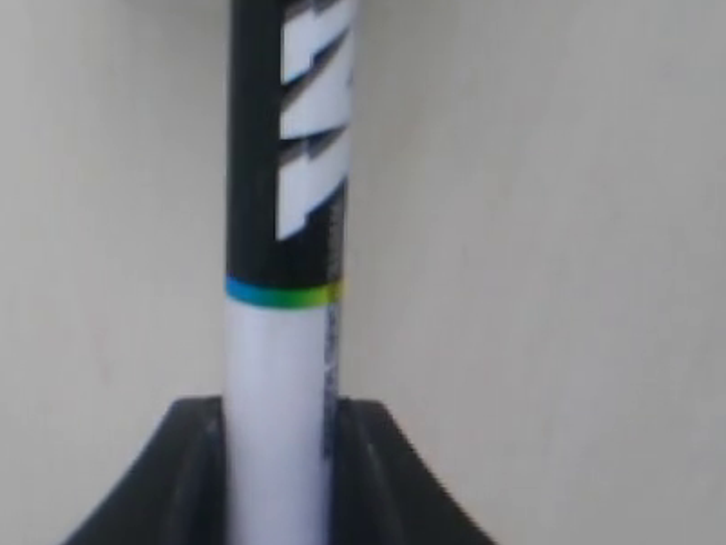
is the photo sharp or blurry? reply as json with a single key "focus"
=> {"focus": "blurry"}
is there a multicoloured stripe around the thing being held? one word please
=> yes
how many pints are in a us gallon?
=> 8 pints
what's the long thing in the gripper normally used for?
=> writing or drawing
Camera-to-marker at (x=285, y=162) range? Reply in plain English.
=> The picture puts the marker at (x=285, y=162) at a depth of 9.2 cm.
Does pixel (x=475, y=261) sit beyond the 40 cm mark from the camera?
=> No.
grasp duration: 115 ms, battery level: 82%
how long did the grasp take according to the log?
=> the grasp took 115 ms.
